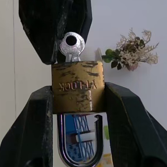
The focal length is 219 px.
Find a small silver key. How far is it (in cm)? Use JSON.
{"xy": [71, 44], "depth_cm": 10.7}
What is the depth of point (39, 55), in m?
0.112
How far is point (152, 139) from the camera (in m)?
0.063
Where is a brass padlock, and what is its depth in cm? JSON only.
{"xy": [78, 84], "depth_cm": 9.8}
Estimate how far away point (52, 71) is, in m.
0.101
